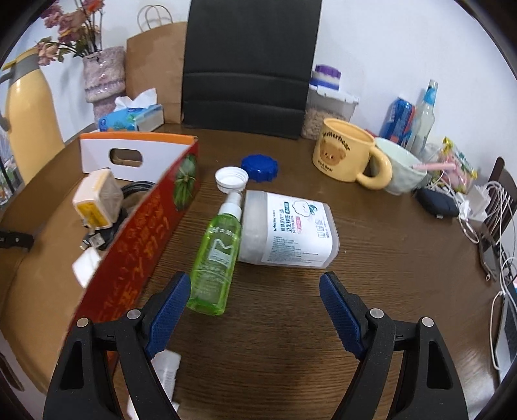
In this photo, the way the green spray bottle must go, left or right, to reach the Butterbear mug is right.
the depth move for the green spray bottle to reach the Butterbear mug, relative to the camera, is farther
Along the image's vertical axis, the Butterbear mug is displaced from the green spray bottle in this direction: up.
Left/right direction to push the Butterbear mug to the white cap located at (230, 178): left.
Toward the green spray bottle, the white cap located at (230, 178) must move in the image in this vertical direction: down.
